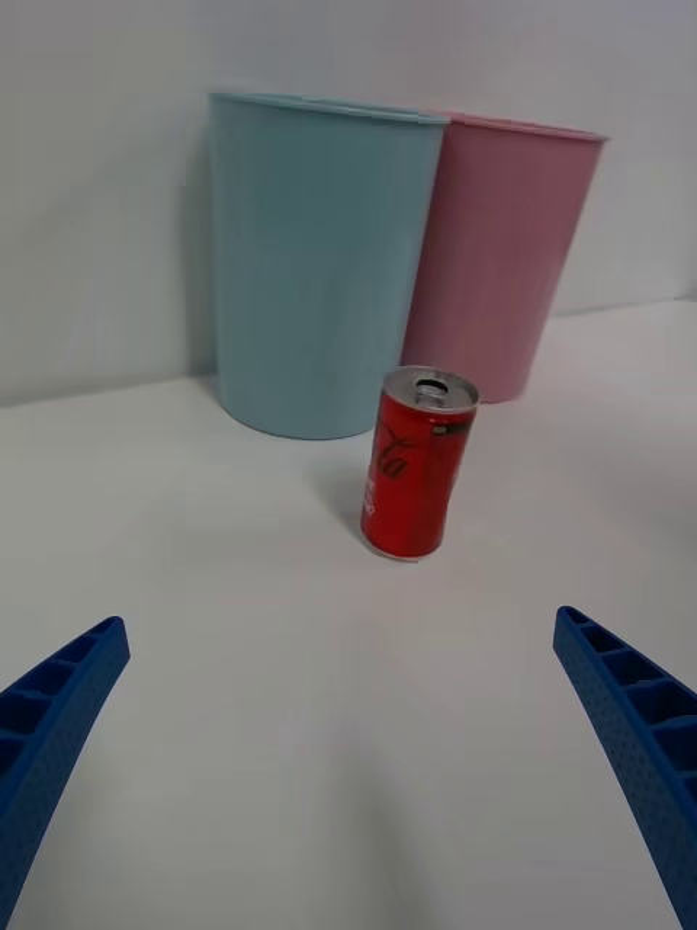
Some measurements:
- is the small red aluminum can thinner than 69 mm across
A) No B) Yes
- B
- Please tell me the depth of the small red aluminum can as seen from the camera.
A) 607 mm B) 297 mm C) 2541 mm D) 1242 mm
- B
- Can you tell how far the pink bin at (501, 255) is from the camera?
A) 450 mm B) 264 mm
- A
- Checking: how far is the light blue bin at (317, 263) from my camera right now?
A) 368 mm B) 131 mm C) 220 mm
- A
- How long is the small red aluminum can in actual size?
A) 64 mm B) 109 mm
- B
